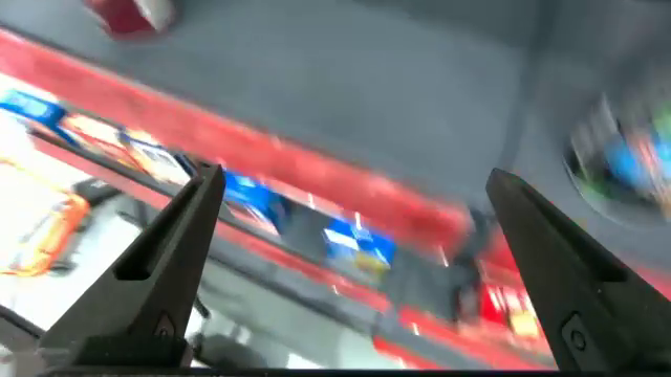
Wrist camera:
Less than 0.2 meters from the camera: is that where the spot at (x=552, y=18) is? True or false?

false

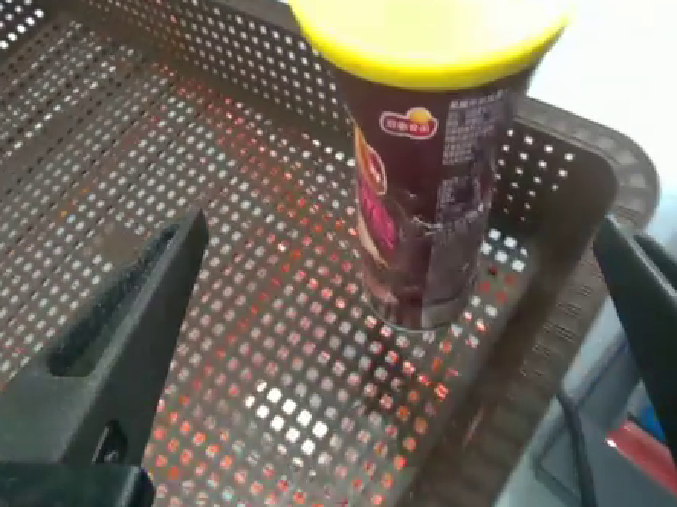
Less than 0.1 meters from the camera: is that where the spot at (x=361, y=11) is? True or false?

false

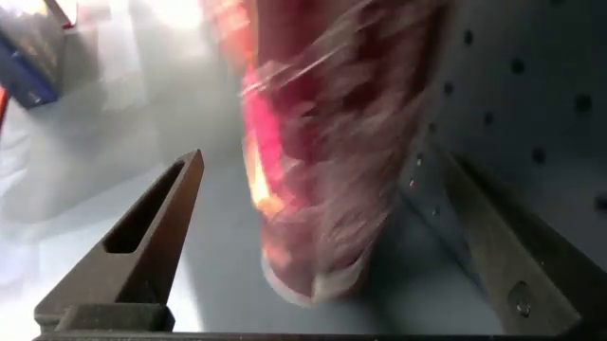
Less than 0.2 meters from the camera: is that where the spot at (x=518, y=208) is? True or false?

true

